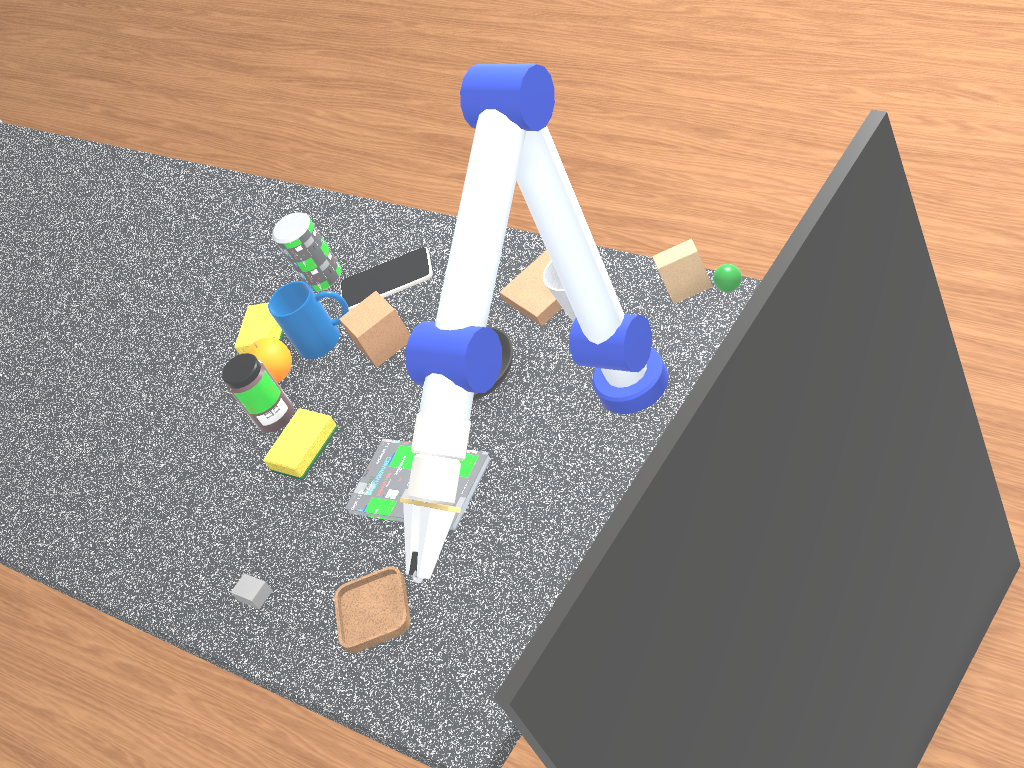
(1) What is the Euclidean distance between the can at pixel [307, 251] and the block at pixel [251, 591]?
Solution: 0.60 metres
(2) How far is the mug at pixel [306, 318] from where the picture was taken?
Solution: 2.59 metres
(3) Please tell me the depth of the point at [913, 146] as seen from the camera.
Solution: 3.32 metres
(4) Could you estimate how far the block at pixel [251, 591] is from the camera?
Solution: 2.35 metres
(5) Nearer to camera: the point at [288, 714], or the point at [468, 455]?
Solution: The point at [468, 455]
